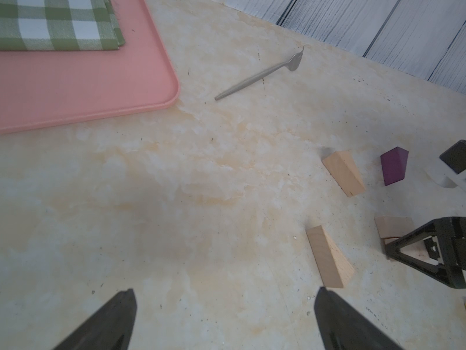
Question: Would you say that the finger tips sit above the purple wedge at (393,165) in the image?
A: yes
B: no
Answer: B

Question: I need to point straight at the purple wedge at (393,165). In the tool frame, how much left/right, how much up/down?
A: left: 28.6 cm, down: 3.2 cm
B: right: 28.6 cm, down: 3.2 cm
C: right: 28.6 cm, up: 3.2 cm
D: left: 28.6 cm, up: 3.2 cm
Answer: B

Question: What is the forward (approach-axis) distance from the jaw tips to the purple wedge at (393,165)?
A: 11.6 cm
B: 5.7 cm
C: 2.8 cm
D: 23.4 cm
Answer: D

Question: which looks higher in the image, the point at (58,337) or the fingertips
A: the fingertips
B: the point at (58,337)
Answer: A

